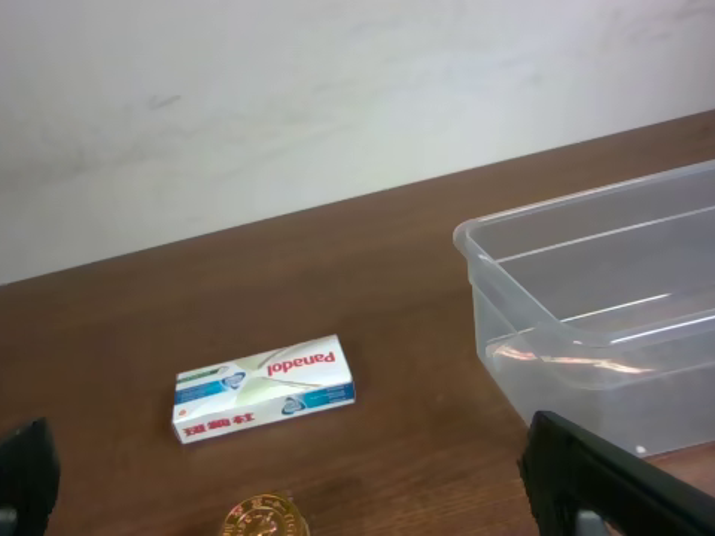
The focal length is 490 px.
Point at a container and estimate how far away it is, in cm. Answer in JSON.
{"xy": [618, 270], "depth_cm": 33.1}
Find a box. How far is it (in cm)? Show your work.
Location: (282, 384)
Edges: (173, 411), (348, 367)
Size in pixels = √((348 - 173)² + (411 - 367)²) = 180 px
True size ≈ 12.2 cm
Depth = focal length · true size / size in pixels = 490 · 12.2 / 180 = 33.2 cm
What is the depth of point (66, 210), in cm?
60.5
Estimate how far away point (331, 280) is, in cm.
47.7
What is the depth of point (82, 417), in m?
0.378
